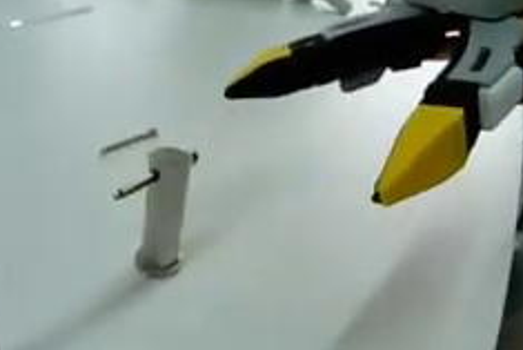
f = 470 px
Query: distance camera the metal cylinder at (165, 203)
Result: Maybe 21.2 cm.
